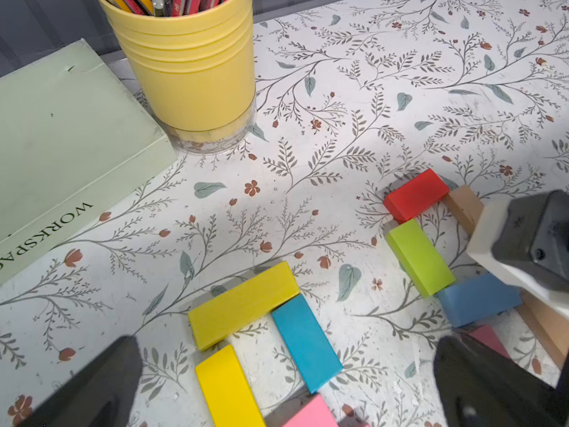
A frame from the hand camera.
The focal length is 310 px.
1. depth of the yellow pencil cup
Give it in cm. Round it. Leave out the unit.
23
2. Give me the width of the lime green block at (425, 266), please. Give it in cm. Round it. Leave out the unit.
3
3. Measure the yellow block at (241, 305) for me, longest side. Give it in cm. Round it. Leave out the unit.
9
